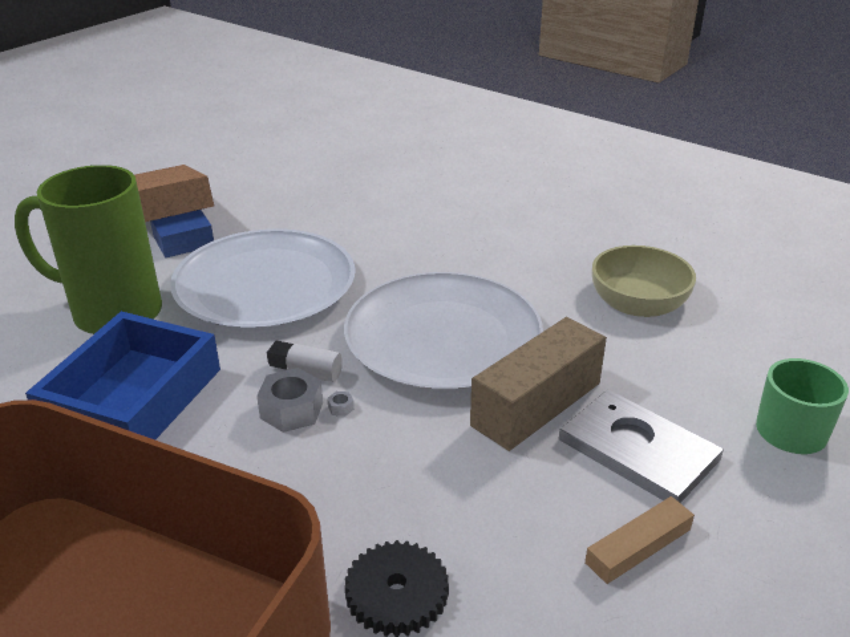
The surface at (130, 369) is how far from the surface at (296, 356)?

about 4.9 in

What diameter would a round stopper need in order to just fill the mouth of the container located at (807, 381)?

about 1.7 in

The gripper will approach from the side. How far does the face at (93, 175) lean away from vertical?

about 0°

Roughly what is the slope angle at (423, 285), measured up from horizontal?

about 27°

